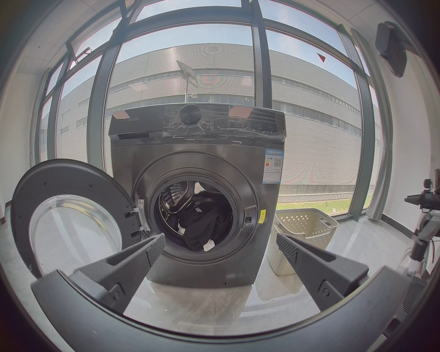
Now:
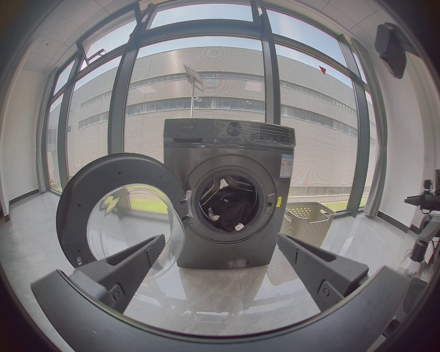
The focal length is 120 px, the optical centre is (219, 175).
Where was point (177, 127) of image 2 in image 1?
[122, 120]
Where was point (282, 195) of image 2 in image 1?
[267, 206]
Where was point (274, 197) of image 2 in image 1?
[255, 210]
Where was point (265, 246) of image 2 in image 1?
[246, 266]
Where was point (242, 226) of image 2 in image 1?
[212, 245]
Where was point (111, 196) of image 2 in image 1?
[41, 207]
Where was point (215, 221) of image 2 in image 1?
[182, 236]
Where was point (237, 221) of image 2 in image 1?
[206, 238]
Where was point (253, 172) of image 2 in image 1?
[222, 176]
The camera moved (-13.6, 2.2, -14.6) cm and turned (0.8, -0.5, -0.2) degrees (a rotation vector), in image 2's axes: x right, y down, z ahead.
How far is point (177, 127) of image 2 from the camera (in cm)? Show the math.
Match in image 1: (122, 120)
Lens distortion: too large to triangulate
Depth ≈ 44.9 cm
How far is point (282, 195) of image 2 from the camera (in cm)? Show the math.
Match in image 1: (267, 206)
Lens distortion: too large to triangulate
Depth ≈ 53.4 cm
